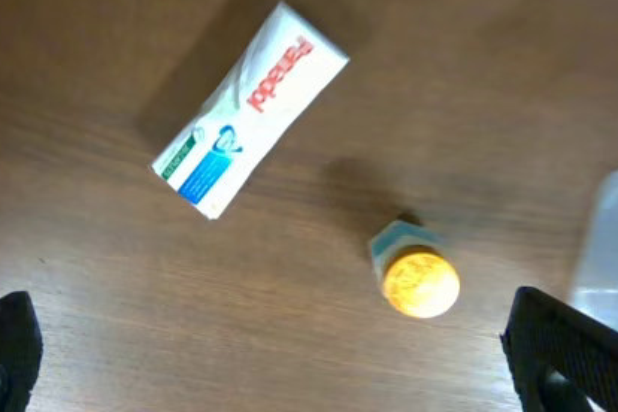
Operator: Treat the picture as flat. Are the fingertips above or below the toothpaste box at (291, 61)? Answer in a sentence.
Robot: The fingertips appear below the toothpaste box at (291, 61) in the picture.
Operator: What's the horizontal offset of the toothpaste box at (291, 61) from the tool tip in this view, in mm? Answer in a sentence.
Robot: To line the gripper up with the toothpaste box, it needs to move 8mm right.
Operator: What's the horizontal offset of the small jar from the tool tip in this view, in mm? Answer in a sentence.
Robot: To line the gripper up with the small jar, it needs to move 76mm right.
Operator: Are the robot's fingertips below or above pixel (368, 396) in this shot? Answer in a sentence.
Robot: The robot's fingertips appear above pixel (368, 396) in the shot.
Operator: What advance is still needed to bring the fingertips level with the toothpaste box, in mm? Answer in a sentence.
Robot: Looking down the gripper's axis, the fingertips are behind the toothpaste box by 192mm.
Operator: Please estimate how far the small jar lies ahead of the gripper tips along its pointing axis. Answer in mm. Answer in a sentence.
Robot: Along the gripper's pointing direction, the small jar lies ahead of the fingertips by 135mm.
